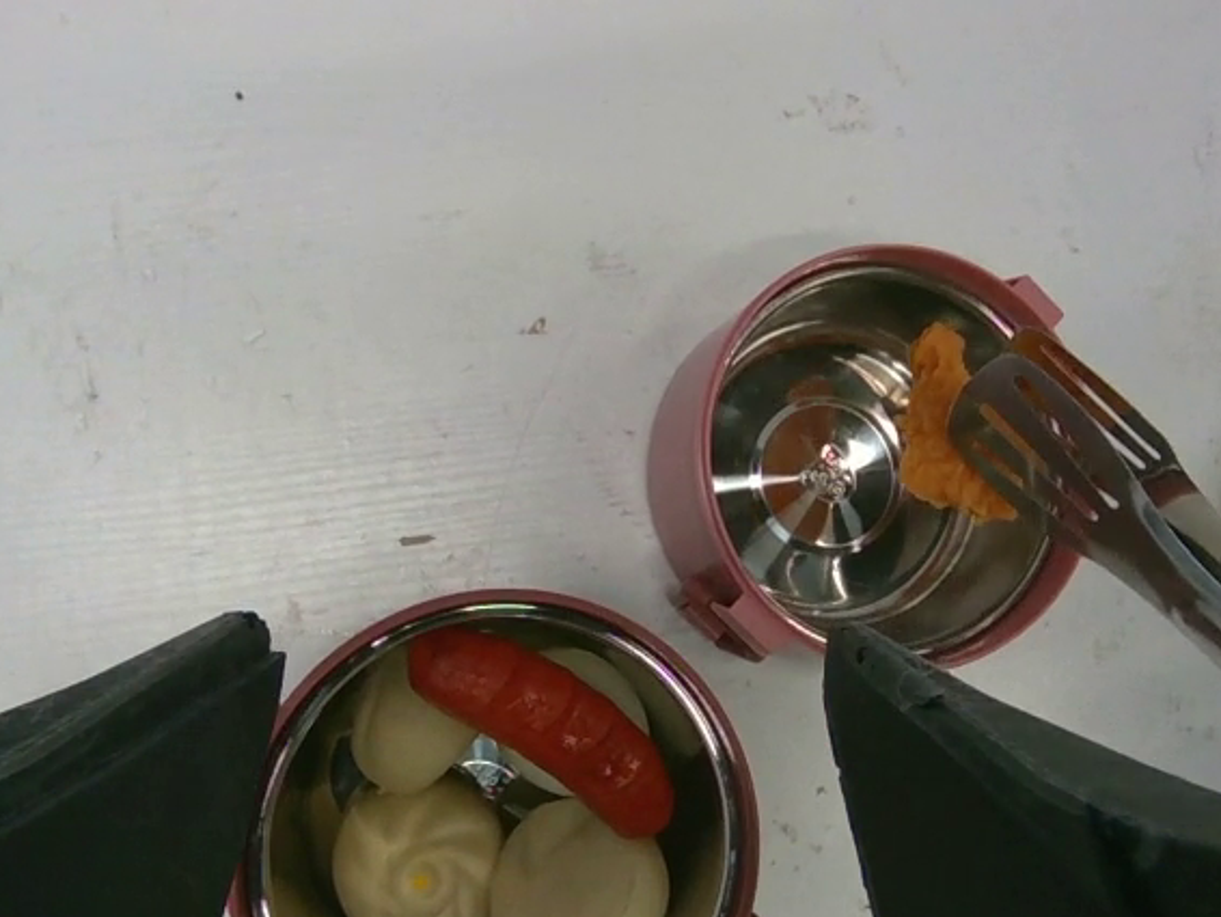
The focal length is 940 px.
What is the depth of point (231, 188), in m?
0.340
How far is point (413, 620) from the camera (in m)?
0.255
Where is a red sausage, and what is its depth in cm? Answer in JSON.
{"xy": [490, 680], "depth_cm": 26.3}
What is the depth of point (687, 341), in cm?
36.8
